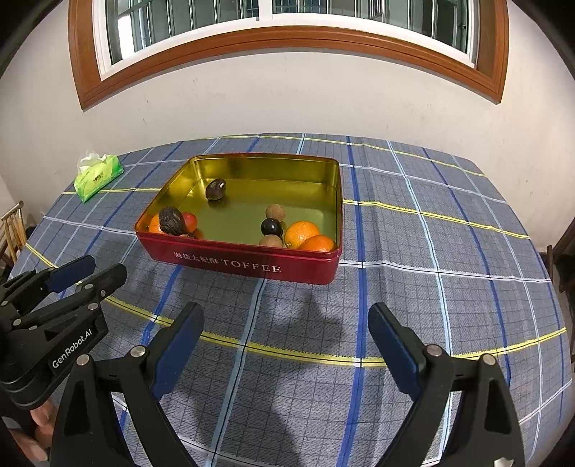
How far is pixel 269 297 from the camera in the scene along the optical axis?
212mm

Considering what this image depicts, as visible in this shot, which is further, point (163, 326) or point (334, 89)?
point (334, 89)

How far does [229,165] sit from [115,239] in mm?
222

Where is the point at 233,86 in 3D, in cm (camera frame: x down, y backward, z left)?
(-44.3, -49.6, 14.9)

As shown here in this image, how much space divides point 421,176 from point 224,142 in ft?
1.434

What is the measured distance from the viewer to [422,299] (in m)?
0.202

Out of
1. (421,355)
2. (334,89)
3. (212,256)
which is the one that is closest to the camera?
(421,355)

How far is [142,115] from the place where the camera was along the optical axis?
544 mm

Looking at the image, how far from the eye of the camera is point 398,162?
394mm

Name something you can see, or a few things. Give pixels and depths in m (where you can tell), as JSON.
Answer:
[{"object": "dark round fruit", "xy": [271, 227], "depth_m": 0.246}, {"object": "red toffee tin", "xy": [251, 264], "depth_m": 0.211}, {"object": "green tissue pack", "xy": [98, 176]}]

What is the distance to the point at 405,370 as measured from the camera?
66 mm

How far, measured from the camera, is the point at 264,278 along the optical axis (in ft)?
0.752

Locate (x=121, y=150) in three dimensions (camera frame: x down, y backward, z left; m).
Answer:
(-0.371, -0.640, 0.657)

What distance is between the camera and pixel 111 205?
33.7 centimetres

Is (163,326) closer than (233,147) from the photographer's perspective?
Yes

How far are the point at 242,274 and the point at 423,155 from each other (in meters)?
0.497

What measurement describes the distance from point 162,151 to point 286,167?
375mm

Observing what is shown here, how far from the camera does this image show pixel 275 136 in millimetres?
473
